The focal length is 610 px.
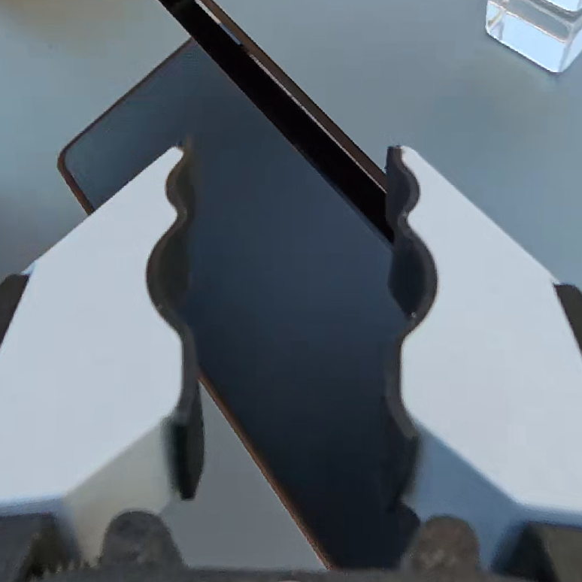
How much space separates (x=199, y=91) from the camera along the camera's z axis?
28.8 cm

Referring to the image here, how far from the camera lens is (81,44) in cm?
31.3

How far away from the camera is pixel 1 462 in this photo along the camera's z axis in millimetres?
70

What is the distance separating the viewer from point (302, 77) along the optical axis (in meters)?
0.27

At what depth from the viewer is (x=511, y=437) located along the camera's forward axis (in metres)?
0.07
